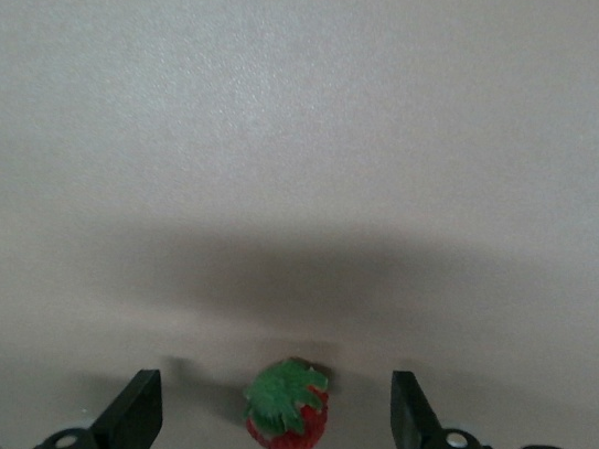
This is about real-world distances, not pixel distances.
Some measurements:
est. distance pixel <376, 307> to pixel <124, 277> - 9.7 centimeters
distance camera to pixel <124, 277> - 16.2 centimeters
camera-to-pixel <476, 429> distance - 17.2 centimeters
